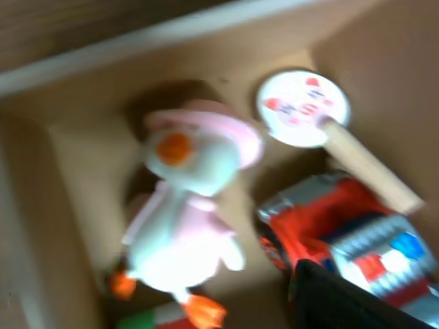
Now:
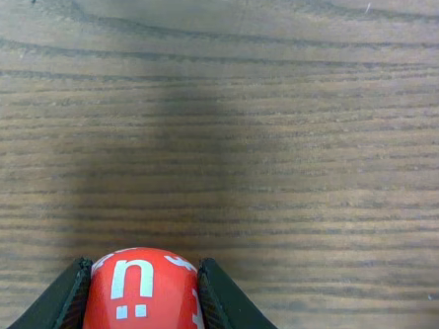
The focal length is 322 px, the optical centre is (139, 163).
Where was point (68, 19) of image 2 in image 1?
out of view
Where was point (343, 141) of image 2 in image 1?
out of view
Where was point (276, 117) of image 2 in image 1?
out of view
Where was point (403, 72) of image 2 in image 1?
out of view
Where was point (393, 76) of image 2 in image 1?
out of view
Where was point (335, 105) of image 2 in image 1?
out of view
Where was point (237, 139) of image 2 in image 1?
out of view
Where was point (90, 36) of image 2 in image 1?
out of view
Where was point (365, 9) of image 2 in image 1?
out of view
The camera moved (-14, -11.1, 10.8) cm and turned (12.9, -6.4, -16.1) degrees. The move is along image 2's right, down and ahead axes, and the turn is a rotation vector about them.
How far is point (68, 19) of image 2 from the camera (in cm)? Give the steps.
Match in image 1: out of view, so can't triangulate
Depth ≈ 16.5 cm
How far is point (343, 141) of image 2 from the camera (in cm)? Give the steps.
Match in image 1: out of view, so can't triangulate
Depth ≈ 14.2 cm
